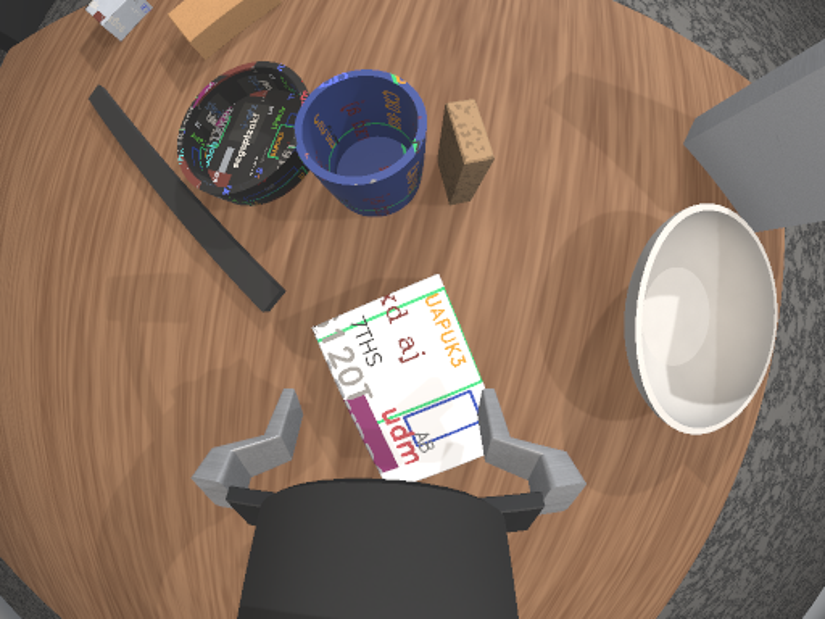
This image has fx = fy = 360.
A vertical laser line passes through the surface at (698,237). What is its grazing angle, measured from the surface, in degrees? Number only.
43

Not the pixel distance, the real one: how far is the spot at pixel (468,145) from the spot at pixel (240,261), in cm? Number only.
14.2

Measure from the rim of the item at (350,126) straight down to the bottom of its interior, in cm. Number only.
6.3

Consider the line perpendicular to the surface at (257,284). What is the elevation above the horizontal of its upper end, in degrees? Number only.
89

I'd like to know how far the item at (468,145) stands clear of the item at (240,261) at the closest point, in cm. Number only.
10.7

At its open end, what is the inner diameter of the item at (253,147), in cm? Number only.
7.8

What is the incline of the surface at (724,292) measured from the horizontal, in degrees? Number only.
38

